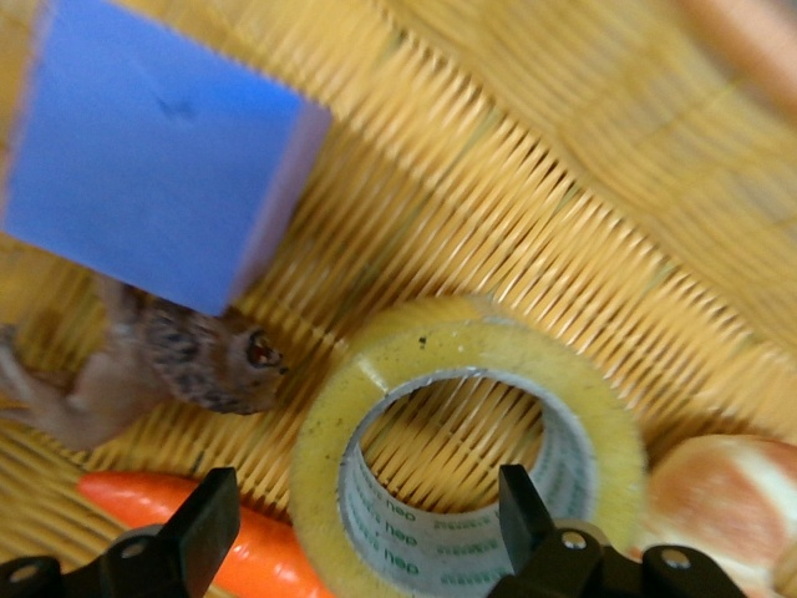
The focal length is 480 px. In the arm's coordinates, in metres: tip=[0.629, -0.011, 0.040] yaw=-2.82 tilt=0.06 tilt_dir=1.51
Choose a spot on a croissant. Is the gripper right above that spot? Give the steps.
Croissant: pixel (729, 498)
Going straight down, the gripper lands at: (375, 435)
Gap right in the image ≈ 0.121 m
Gap up in the image ≈ -0.009 m
Image right, in the arm's axes = (cos(yaw), sin(yaw)) = (cos(-2.82), sin(-2.82)) = (-0.949, -0.316)
Image up, in the arm's axes = (-sin(yaw), cos(yaw)) = (0.316, -0.949)
Move = gap right × image right + gap up × image up = 0.121 × (-0.949, -0.316) + (-0.009) × (0.316, -0.949) = (-0.118, -0.030) m
Goal = tip + move = (0.629, -0.011) + (-0.118, -0.030) = (0.511, -0.041) m
Distance to move = √((-0.118)² + (-0.030)²) = 0.122 m
Lined up (within 0.02 m)? 0.122 ≥ 0.02, so no
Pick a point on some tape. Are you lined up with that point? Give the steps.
Tape: pixel (374, 373)
Going straight down, the gripper lands at: (375, 435)
Gap right in the image ≈ 0.004 m
Gap up in the image ≈ 0.041 m
Image right, in the arm's axes = (cos(yaw), sin(yaw)) = (cos(-2.82), sin(-2.82)) = (-0.949, -0.316)
Image up, in the arm's axes = (-sin(yaw), cos(yaw)) = (0.316, -0.949)
Move = gap right × image right + gap up × image up = 0.004 × (-0.949, -0.316) + 0.041 × (0.316, -0.949) = (0.009, -0.040) m
Goal = tip + move = (0.629, -0.011) + (0.009, -0.040) = (0.638, -0.051) m
Distance to move = √(0.009² + (-0.040)²) = 0.041 m
Lined up (within 0.02 m)? 0.041 ≥ 0.02, so no
